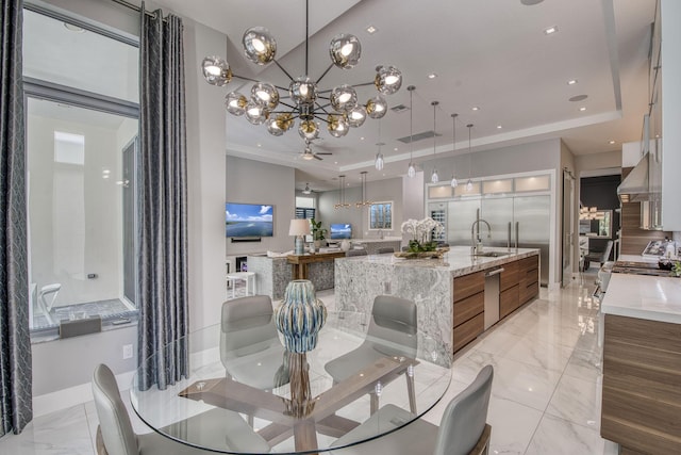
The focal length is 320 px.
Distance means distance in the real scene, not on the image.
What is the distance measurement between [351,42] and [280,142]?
5676 millimetres

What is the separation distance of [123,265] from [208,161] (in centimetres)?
119

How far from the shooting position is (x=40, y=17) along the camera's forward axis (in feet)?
7.57

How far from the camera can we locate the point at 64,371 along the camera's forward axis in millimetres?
2314

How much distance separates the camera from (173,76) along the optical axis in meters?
2.60

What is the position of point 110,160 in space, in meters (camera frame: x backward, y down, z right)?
(-2.84, -0.60, -2.05)

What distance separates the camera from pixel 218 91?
118 inches

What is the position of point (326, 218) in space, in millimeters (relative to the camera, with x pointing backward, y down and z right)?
(-14680, -393, -663)

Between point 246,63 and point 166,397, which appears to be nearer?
point 166,397

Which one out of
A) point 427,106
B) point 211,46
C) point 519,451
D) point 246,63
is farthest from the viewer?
point 427,106

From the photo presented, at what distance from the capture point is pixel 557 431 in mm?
2070

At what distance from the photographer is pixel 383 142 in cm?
734

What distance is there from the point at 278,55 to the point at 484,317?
3710mm

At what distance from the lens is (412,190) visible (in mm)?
10617

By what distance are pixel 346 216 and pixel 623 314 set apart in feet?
39.3

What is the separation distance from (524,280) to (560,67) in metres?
2.95

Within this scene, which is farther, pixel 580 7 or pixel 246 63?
pixel 246 63

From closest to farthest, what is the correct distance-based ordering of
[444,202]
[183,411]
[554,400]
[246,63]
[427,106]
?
[183,411], [554,400], [246,63], [427,106], [444,202]

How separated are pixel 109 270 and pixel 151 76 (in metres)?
1.70

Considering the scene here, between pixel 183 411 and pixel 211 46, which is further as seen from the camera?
pixel 211 46

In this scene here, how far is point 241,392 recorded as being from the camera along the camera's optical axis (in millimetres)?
1499

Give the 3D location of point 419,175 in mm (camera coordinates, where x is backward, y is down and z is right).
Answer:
(-10992, -1801, 2739)

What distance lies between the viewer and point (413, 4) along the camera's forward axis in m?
2.82
